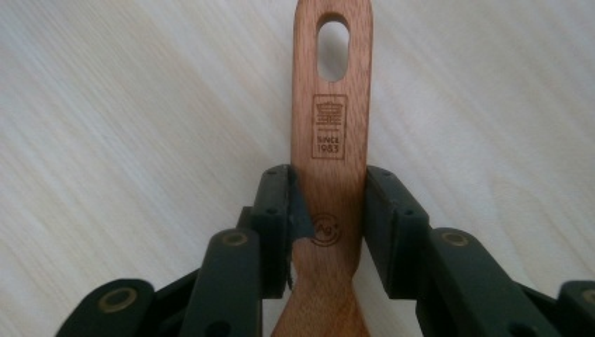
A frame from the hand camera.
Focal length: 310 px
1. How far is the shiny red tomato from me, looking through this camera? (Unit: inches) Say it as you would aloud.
Can't see any shiny red tomato
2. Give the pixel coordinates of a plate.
Not visible
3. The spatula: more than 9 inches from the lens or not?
No
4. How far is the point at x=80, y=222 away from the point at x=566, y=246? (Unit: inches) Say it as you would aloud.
Eight inches
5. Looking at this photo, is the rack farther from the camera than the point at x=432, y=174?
Not found
